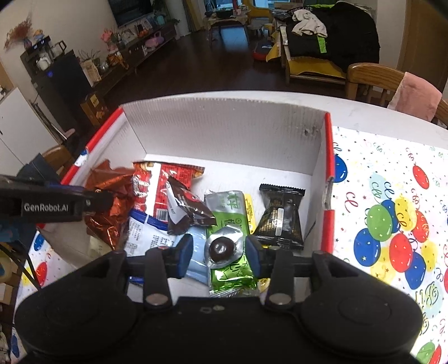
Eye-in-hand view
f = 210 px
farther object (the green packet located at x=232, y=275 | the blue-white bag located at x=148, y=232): the blue-white bag
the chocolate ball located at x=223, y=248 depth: 19.2 centimetres
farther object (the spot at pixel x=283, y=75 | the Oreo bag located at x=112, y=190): the spot at pixel x=283, y=75
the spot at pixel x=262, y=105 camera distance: 21.2 centimetres
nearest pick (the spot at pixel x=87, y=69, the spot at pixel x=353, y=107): the spot at pixel x=353, y=107
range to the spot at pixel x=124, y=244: 21.0 centimetres
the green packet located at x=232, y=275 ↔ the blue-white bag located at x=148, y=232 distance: 10.3 centimetres
